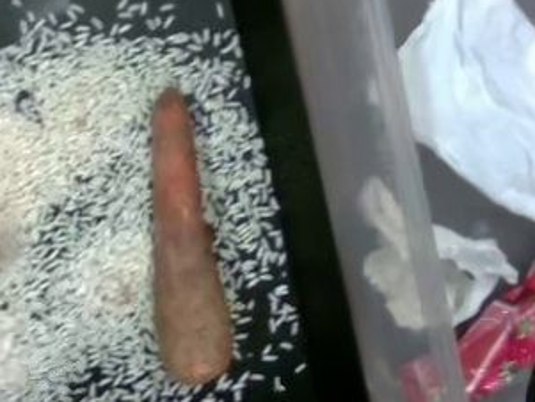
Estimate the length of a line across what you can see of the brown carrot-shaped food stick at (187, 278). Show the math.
Physical size ~ 12.3 cm
Edges: (161, 95), (202, 382)
Size in pixels = sqrt((202 - 161)**2 + (382 - 95)**2) = 290 px
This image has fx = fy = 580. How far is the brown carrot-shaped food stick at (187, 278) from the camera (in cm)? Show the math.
Depth = focal length * physical size / size in pixels = 580 * 12.3 / 290 = 24.6 cm
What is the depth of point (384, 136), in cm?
19.0
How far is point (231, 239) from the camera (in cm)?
27.4
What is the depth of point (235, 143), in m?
0.276
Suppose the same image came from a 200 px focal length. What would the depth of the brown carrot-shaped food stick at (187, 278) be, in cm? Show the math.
Depth = focal length * physical size / size in pixels = 200 * 12.3 / 290 = 8.5 cm
